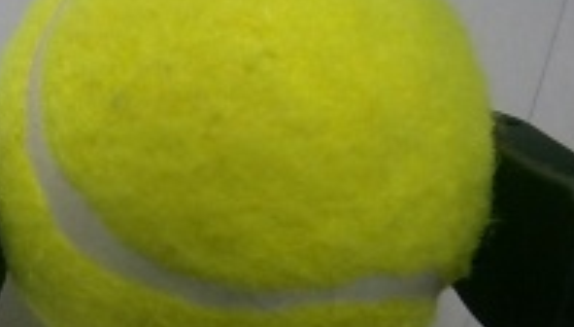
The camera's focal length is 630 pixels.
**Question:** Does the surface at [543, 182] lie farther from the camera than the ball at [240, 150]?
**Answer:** yes

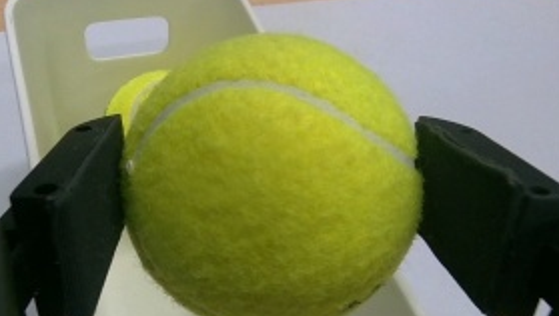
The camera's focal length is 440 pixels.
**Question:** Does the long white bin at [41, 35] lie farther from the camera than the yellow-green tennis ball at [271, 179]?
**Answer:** yes

